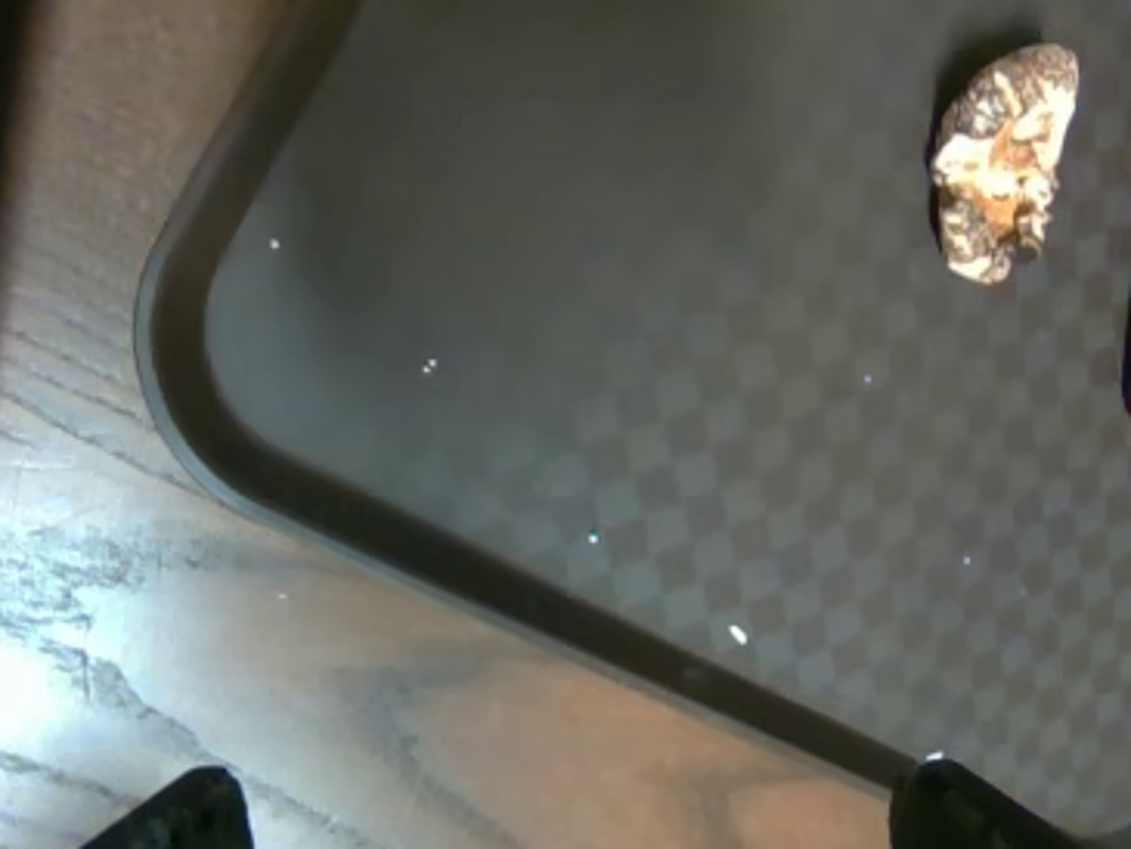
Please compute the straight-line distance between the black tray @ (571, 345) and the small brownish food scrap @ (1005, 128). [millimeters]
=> Around 134 mm, point to point.
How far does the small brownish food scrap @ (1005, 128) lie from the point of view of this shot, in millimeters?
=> Somewhere near 276 mm.
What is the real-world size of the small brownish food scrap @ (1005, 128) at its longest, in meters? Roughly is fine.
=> Approximately 0.06 m.
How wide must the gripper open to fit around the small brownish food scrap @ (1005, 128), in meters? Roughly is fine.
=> It's about 0.03 m across.
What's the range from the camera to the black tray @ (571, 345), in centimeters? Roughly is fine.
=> The camera is 27 cm from the black tray @ (571, 345).
